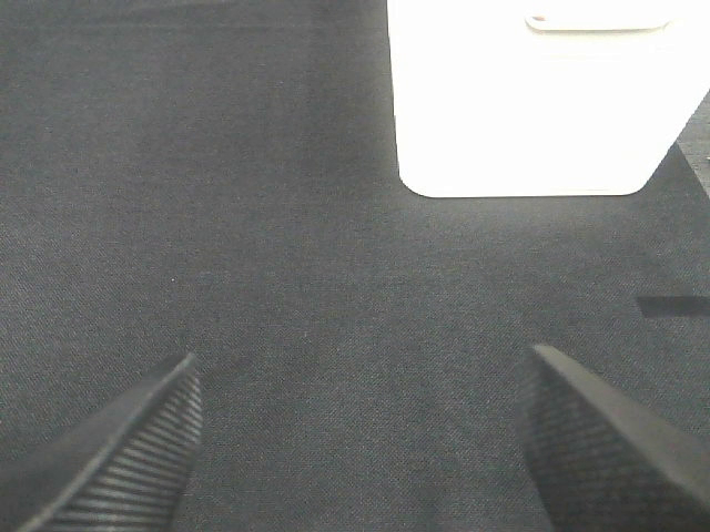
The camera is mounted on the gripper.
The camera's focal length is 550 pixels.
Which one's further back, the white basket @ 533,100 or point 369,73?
point 369,73

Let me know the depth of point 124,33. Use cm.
about 65.2 centimetres

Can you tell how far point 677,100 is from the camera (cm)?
about 38.1 centimetres

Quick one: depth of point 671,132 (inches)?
about 16.0 inches

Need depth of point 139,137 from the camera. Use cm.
about 53.7 centimetres

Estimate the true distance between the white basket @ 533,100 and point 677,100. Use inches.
about 3.8 inches

